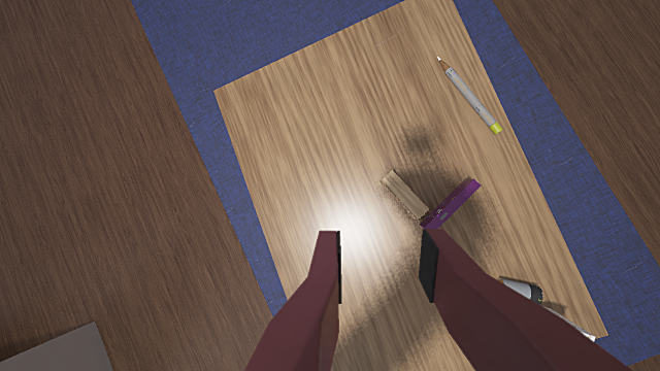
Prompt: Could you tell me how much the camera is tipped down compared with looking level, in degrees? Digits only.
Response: 81

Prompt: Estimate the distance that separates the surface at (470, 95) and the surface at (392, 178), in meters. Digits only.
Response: 0.175

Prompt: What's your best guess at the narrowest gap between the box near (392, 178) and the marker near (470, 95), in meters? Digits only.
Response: 0.150

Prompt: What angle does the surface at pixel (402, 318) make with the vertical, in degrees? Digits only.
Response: 90

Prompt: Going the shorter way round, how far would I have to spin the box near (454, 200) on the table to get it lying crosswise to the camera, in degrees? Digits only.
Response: 46

